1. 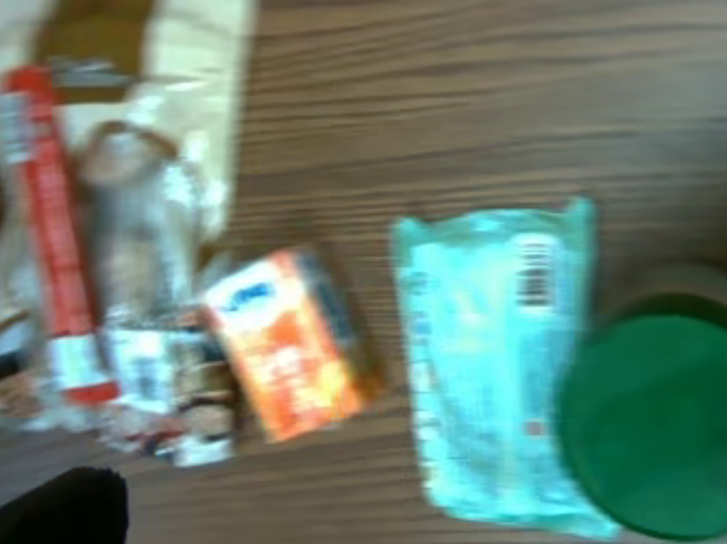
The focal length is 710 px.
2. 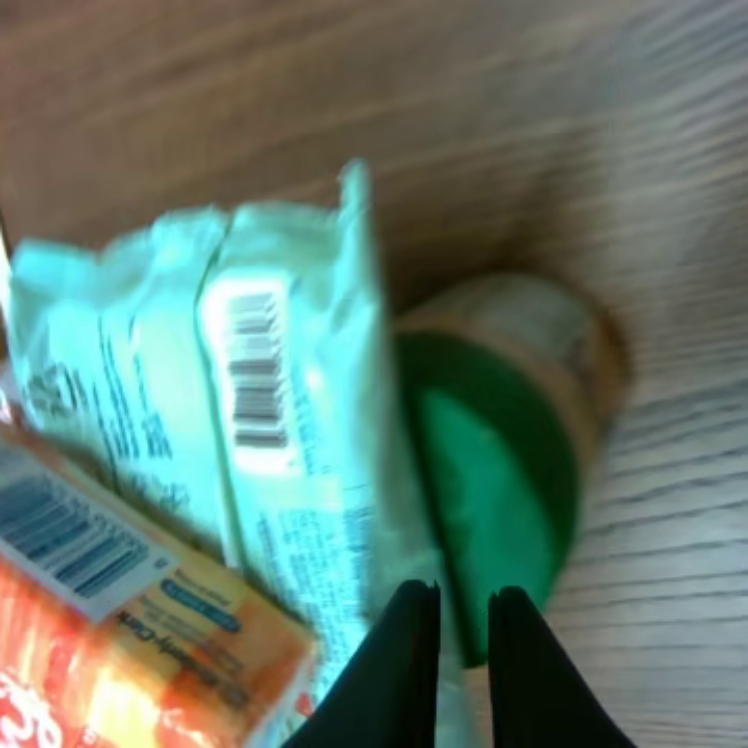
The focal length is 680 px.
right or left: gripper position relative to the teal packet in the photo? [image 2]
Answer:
Right
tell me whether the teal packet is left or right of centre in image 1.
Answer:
Right
